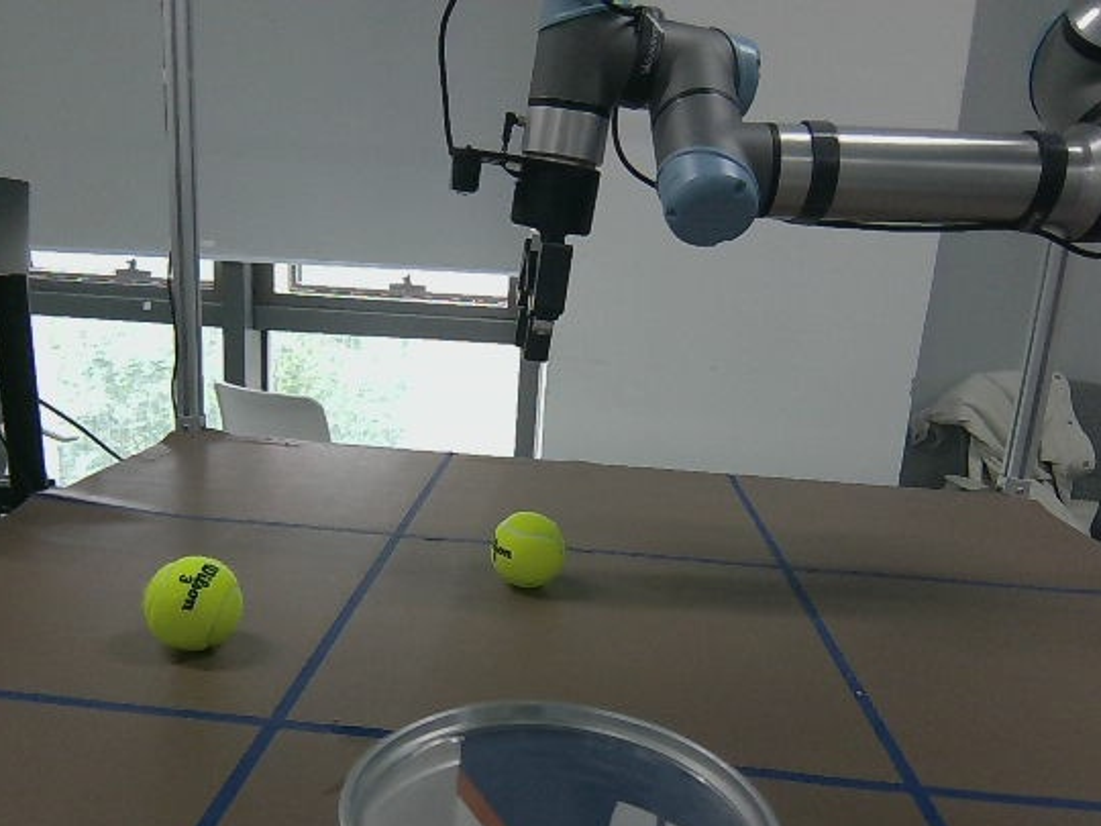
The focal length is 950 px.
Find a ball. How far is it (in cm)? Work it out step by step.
Position in the image: (192, 592)
Edge pixels: (143, 603), (241, 603)
Apparent span = 241 - 143 = 98 px
Real span ≈ 6.7 cm
Depth = focal length · real span / apparent span = 950 · 6.7 / 98 = 64.9 cm
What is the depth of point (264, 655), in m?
0.693
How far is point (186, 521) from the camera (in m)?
0.984
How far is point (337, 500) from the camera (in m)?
1.083
